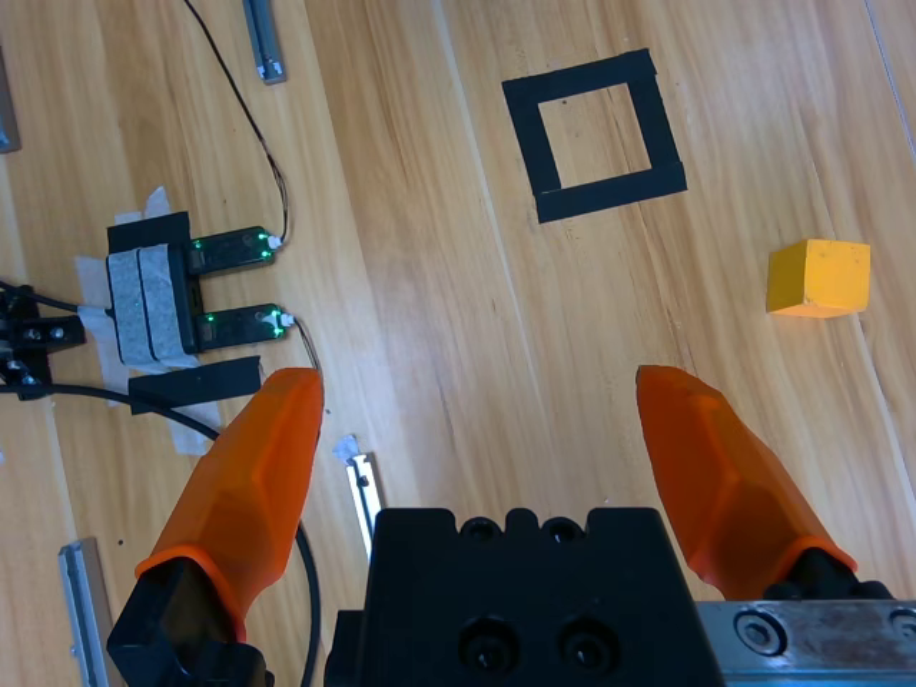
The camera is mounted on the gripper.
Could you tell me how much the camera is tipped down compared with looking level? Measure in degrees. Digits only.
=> 85
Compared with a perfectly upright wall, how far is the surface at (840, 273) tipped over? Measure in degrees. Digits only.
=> 89
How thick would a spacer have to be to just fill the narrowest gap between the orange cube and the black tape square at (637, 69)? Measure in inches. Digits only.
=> 2.7
